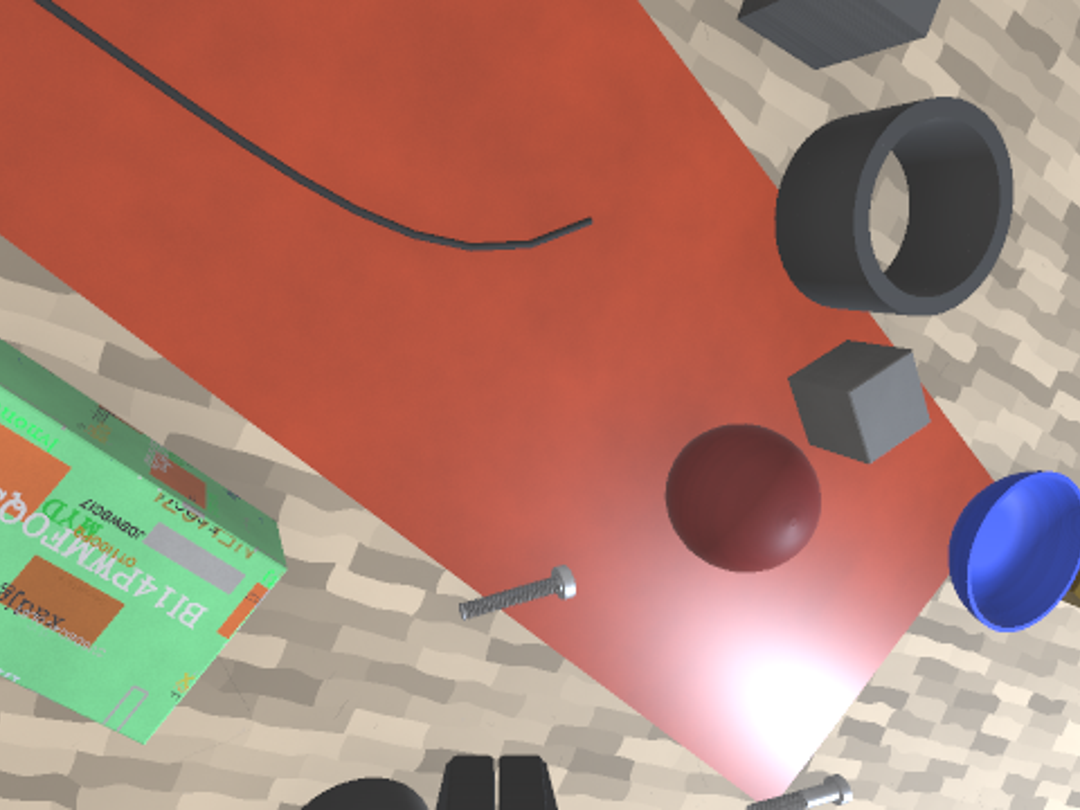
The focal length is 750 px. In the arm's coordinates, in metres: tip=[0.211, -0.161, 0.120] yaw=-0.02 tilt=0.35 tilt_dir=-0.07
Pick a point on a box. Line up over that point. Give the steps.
Box: pixel (32, 534)
Going straight down, the gripper lands at: (338, 491)
Gap right in the image: about -0.098 m
Gap up in the image: about 0.014 m, after correcting for the viewing angle (in raw pixels, the point is below the landing spot)
Image right, in the arm's axes = (cos(yaw), sin(yaw)) = (cos(-0.02), sin(-0.02)) = (1.000, -0.020)
Image up, in the arm's axes = (-sin(yaw), cos(yaw)) = (0.020, 1.000)
Move = gap right * image right + gap up * image up = -0.098 * (1.000, -0.020) + 0.014 * (0.020, 1.000) = (-0.098, 0.016) m
New position = tip + move = (0.211, -0.161) + (-0.098, 0.016) = (0.113, -0.145) m
Length of the move = sqrt((-0.098)^2 + 0.016^2) = 0.099 m
Lined up already (within 0.02 m)? 0.099 >= 0.02, so no
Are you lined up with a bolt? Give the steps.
Bolt: pixel (523, 592)
Going straight down, the gripper lands at: (338, 491)
Gap right in the image: about 0.078 m
Gap up in the image: about -0.053 m
Image right, in the arm's axes = (cos(yaw), sin(yaw)) = (cos(-0.02), sin(-0.02)) = (1.000, -0.020)
Image up, in the arm's axes = (-sin(yaw), cos(yaw)) = (0.020, 1.000)
Move = gap right * image right + gap up * image up = 0.078 * (1.000, -0.020) + (-0.053) * (0.020, 1.000) = (0.077, -0.055) m
New position = tip + move = (0.211, -0.161) + (0.077, -0.055) = (0.288, -0.216) m
Length of the move = sqrt(0.077^2 + (-0.055)^2) = 0.095 m
Lined up (within 0.02 m)? 0.095 >= 0.02, so no
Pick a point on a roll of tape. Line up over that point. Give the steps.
Roll of tape: pixel (939, 221)
Going straight down, the gripper lands at: (338, 491)
Gap right in the image: about 0.295 m
Gap up in the image: about 0.109 m
Image right, in the arm's axes = (cos(yaw), sin(yaw)) = (cos(-0.02), sin(-0.02)) = (1.000, -0.020)
Image up, in the arm's axes = (-sin(yaw), cos(yaw)) = (0.020, 1.000)
Move = gap right * image right + gap up * image up = 0.295 * (1.000, -0.020) + 0.109 * (0.020, 1.000) = (0.297, 0.103) m
New position = tip + move = (0.211, -0.161) + (0.297, 0.103) = (0.508, -0.058) m
Length of the move = sqrt(0.297^2 + 0.103^2) = 0.314 m
Lined up already (within 0.02 m)? 0.314 >= 0.02, so no
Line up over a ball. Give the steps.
Ball: pixel (743, 498)
Going straight down, the gripper lands at: (338, 491)
Gap right in the image: about 0.155 m
Gap up in the image: about -0.003 m
Image right, in the arm's axes = (cos(yaw), sin(yaw)) = (cos(-0.02), sin(-0.02)) = (1.000, -0.020)
Image up, in the arm's axes = (-sin(yaw), cos(yaw)) = (0.020, 1.000)
Move = gap right * image right + gap up * image up = 0.155 * (1.000, -0.020) + (-0.003) * (0.020, 1.000) = (0.155, -0.006) m
New position = tip + move = (0.211, -0.161) + (0.155, -0.006) = (0.366, -0.167) m
Length of the move = sqrt(0.155^2 + (-0.006)^2) = 0.155 m
Lined up already (within 0.02 m)? 0.155 >= 0.02, so no
